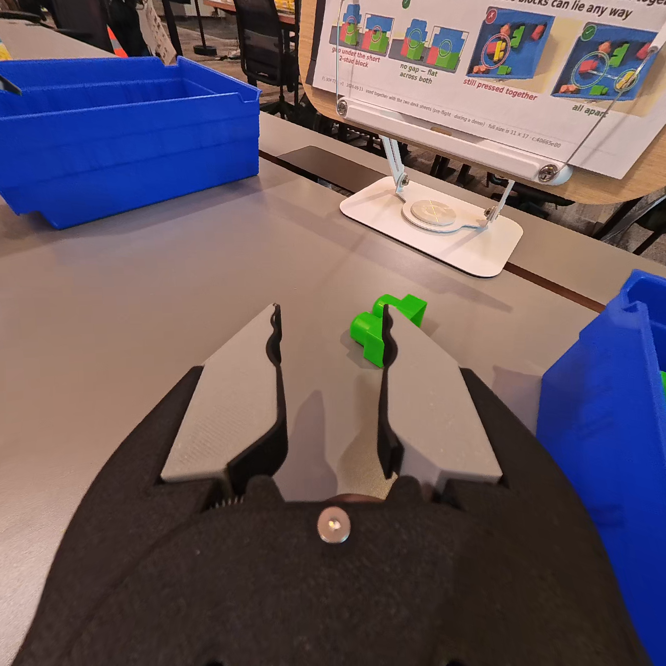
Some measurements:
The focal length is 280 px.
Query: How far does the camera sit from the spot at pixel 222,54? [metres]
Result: around 4.384 metres
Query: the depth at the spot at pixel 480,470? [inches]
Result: around 2.5 inches
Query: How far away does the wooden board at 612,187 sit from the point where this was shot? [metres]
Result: around 0.209 metres
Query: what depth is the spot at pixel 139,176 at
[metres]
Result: around 0.324 metres
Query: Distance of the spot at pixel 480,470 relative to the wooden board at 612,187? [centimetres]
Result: around 26.8 centimetres
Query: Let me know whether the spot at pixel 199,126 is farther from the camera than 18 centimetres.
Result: yes
